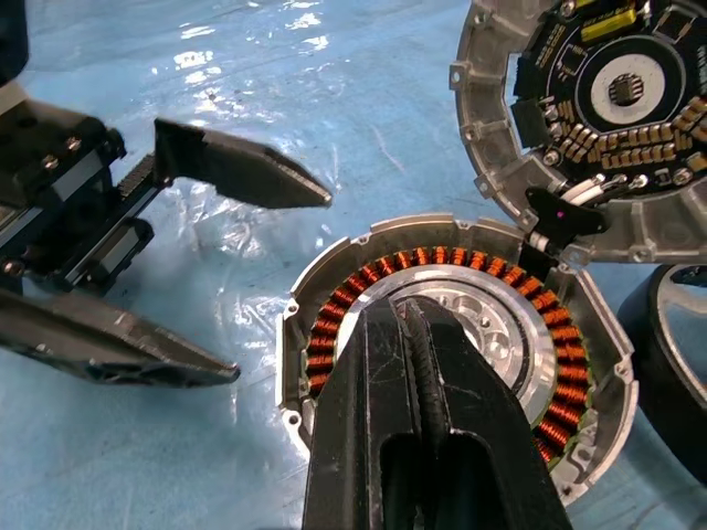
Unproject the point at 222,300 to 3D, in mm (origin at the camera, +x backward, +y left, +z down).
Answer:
(-179, 51, 14)

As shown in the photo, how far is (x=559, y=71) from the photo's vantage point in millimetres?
113

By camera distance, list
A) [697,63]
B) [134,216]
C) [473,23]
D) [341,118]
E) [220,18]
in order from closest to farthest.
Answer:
[697,63] < [473,23] < [134,216] < [341,118] < [220,18]

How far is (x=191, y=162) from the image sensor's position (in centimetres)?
17.5

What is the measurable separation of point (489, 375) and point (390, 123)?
0.21 metres

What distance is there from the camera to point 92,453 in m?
0.15

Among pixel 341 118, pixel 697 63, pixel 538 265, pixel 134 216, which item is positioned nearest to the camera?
pixel 697 63

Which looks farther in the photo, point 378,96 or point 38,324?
point 378,96

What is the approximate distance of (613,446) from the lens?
0.10 m

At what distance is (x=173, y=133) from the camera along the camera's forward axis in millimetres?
168

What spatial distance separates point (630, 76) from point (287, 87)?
0.771 feet

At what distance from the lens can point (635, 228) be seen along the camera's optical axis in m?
0.11

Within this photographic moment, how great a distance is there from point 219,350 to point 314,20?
325 millimetres

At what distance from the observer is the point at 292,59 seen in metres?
0.33

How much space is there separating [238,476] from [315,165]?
155 millimetres

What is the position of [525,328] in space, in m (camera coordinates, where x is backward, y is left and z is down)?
(-0.121, -0.049, 0.017)

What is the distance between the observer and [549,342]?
0.12 m

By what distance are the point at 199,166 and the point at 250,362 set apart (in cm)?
8.1

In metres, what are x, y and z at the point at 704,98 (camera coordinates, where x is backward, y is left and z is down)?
(-0.095, -0.079, -0.037)

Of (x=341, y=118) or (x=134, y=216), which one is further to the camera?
(x=341, y=118)

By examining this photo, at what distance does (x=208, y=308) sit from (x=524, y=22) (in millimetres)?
146

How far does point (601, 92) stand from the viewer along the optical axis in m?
0.11

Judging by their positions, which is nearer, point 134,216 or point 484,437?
point 484,437
